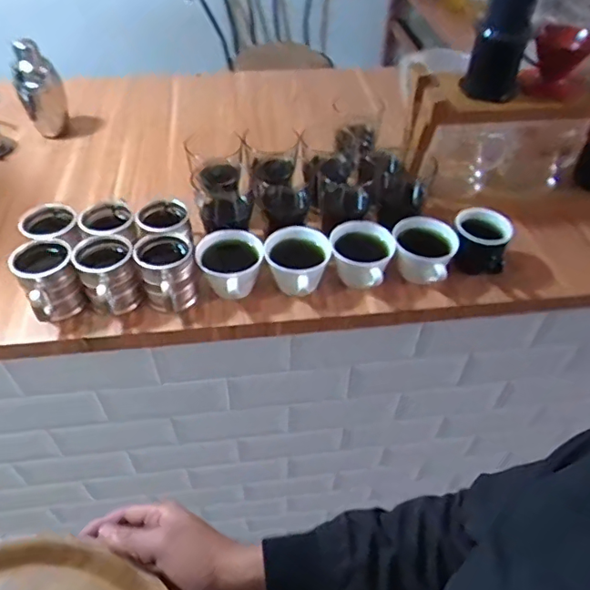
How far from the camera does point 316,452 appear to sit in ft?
3.426

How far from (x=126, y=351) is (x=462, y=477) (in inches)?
31.14

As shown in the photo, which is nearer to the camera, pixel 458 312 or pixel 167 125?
pixel 458 312

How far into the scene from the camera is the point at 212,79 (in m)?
1.182

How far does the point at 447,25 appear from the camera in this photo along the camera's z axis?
177.5 centimetres

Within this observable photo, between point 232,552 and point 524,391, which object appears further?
point 524,391

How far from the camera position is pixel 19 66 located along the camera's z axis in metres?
0.932

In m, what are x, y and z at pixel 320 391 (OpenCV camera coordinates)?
(0.043, 0.168, 0.885)

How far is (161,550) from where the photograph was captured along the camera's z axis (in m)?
0.428

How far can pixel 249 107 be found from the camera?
110.3 cm

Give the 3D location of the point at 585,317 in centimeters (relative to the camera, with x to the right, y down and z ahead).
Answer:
(45.0, 3.5, 79.0)

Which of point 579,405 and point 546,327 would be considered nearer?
point 546,327

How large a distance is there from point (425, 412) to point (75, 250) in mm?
691

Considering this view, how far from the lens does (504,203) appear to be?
0.905 m

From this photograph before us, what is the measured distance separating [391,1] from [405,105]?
3.757 feet

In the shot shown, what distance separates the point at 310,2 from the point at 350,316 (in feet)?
5.404

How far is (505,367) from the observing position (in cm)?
89.2

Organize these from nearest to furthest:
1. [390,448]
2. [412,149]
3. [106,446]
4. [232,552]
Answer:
1. [232,552]
2. [412,149]
3. [106,446]
4. [390,448]

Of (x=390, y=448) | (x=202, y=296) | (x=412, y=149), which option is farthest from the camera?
(x=390, y=448)

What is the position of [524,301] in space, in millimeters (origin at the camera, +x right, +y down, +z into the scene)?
(338, 10, 752)

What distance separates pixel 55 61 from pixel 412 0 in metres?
1.411

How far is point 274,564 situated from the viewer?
1.468ft

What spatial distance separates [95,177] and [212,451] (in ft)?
1.789
